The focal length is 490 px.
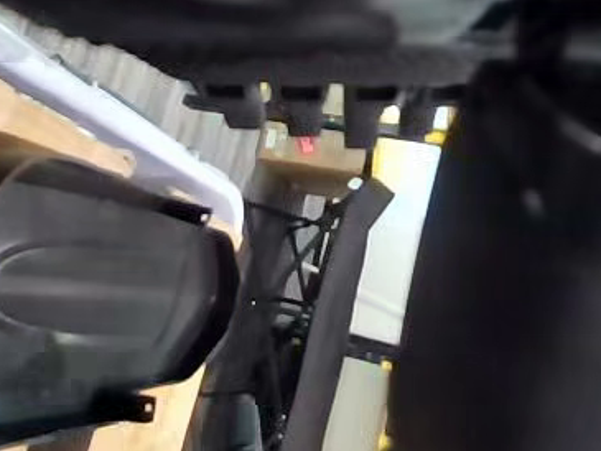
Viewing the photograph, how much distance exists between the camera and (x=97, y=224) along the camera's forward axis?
301 mm

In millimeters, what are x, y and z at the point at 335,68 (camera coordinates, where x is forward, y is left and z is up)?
(66, -5, 21)

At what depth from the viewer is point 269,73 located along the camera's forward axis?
0.229 ft

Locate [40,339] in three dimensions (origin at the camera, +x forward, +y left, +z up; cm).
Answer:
(28.4, 14.2, -6.2)

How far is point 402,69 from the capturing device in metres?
0.06

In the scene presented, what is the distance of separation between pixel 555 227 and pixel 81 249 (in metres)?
0.29

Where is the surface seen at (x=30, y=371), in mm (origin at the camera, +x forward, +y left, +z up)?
(282, 146, -78)

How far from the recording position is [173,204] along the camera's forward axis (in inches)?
14.34

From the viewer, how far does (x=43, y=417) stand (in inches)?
11.60

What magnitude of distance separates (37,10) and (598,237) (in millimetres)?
62

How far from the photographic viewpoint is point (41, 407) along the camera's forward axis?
0.29 metres

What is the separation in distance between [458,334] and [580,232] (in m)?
0.02

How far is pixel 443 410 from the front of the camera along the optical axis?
0.06 m

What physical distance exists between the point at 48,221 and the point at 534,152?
0.893 feet

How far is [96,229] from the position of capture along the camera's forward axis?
0.30 m

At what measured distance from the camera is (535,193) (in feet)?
0.15

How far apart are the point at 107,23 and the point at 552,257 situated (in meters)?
0.05
